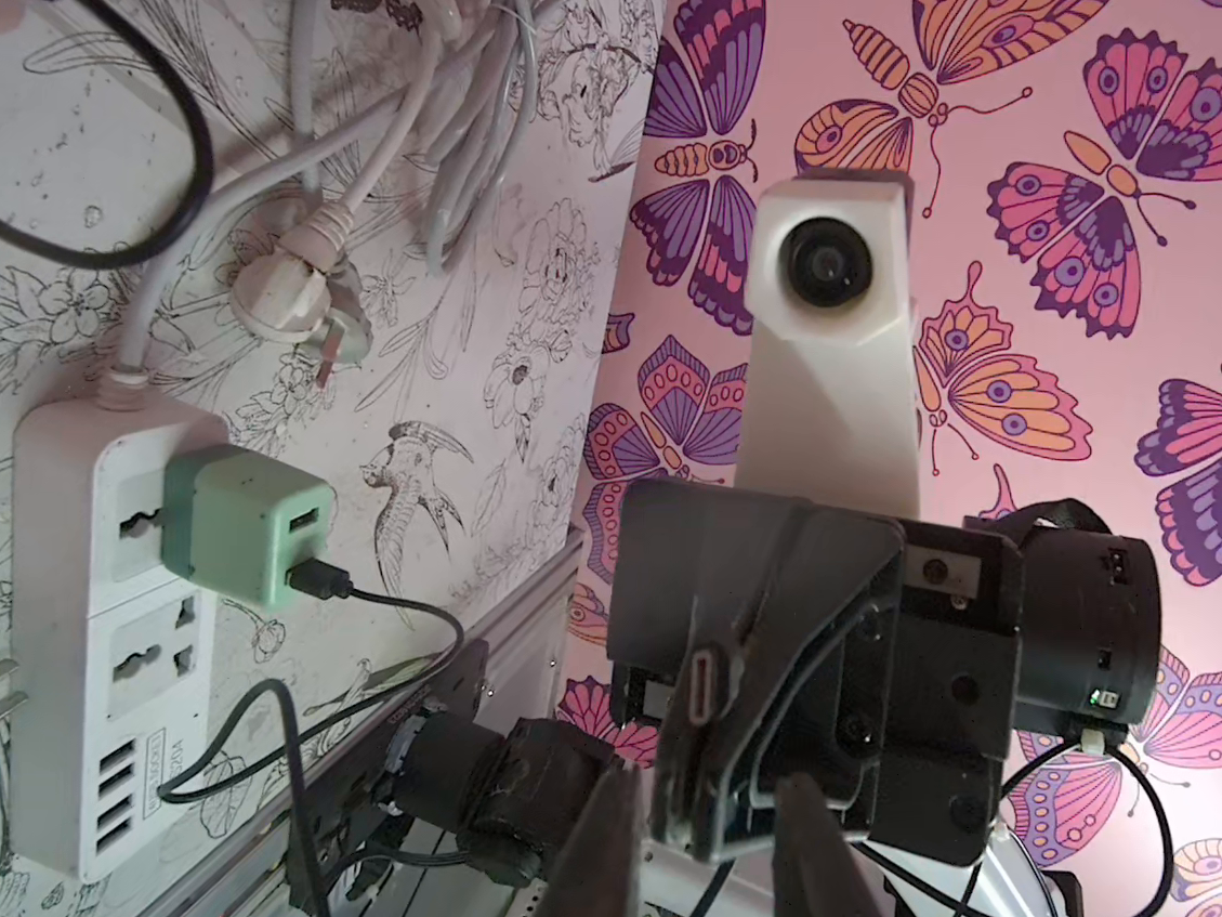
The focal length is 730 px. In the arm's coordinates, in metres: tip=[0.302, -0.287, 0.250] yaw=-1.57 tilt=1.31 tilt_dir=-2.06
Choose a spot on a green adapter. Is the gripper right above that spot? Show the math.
Green adapter: pixel (248, 508)
Spot straight below the gripper: left of the image
Gap right in the image: about 0.050 m
Gap up in the image: about -0.101 m
Image right, in the arm's axes = (cos(yaw), sin(yaw)) = (cos(-1.57), sin(-1.57)) = (0.001, -1.000)
Image up, in the arm's axes = (-sin(yaw), cos(yaw)) = (1.000, 0.001)
Move = gap right * image right + gap up * image up = 0.050 * (0.001, -1.000) + (-0.101) * (1.000, 0.001) = (-0.101, -0.050) m
Goal = tip + move = (0.302, -0.287) + (-0.101, -0.050) = (0.201, -0.337) m
Distance to move = sqrt((-0.101)^2 + (-0.050)^2) = 0.113 m
Lined up (within 0.02 m)? 0.113 >= 0.02, so no
